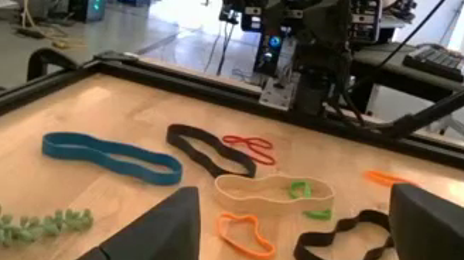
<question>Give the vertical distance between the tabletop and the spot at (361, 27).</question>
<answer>7.2 inches</answer>
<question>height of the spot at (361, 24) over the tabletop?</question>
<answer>7.4 inches</answer>
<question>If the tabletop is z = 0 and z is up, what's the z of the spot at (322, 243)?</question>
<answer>0.0 inches</answer>
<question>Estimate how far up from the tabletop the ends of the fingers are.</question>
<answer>7.5 inches</answer>
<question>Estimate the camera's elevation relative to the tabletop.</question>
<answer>9.6 inches</answer>
